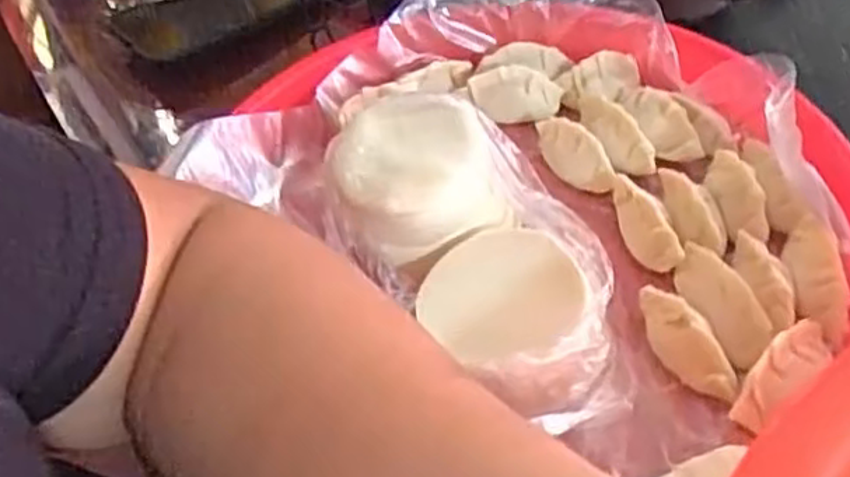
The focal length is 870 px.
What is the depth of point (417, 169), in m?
0.413
